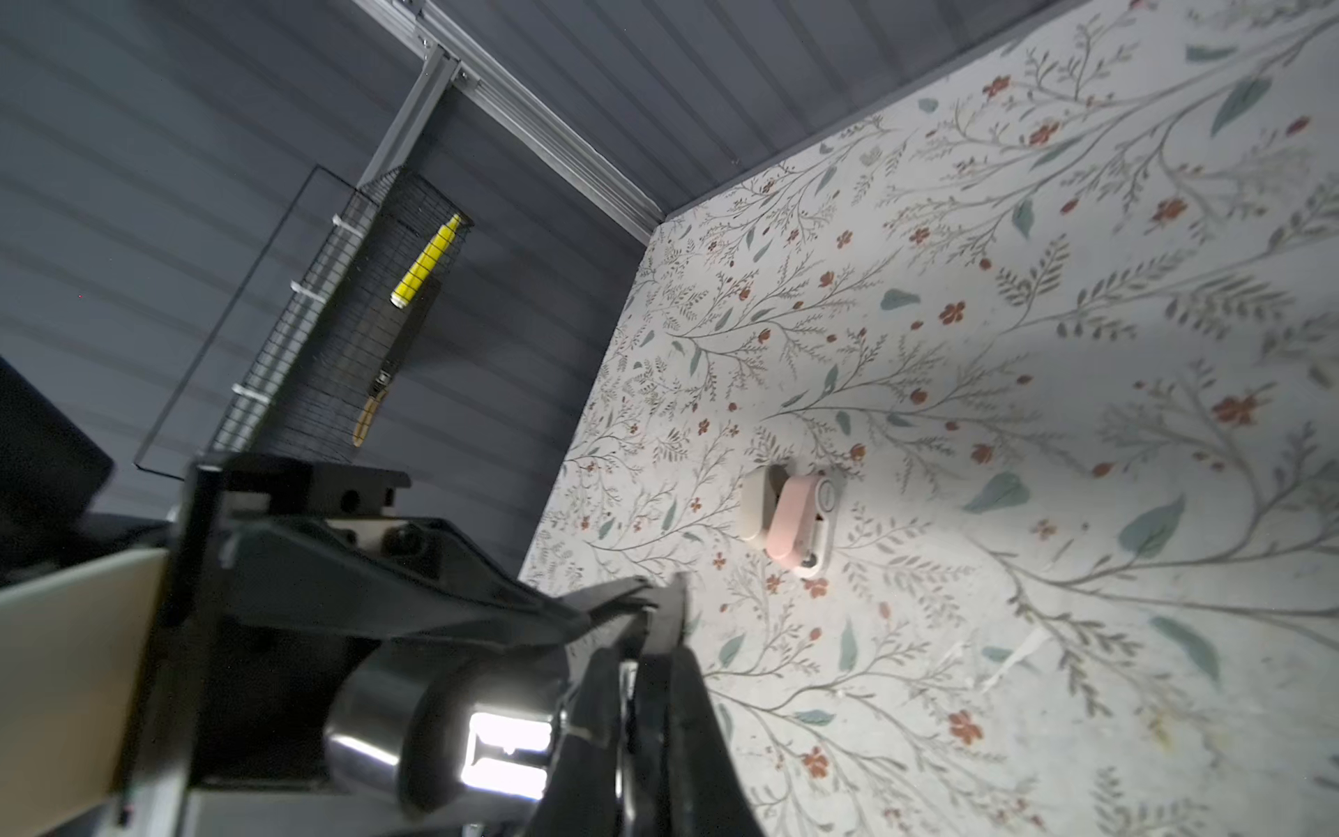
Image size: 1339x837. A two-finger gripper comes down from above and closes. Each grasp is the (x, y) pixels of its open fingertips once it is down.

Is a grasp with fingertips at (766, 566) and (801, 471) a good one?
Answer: Yes

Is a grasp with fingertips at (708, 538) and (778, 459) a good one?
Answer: No

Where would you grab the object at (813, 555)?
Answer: [[766, 568], [812, 469]]

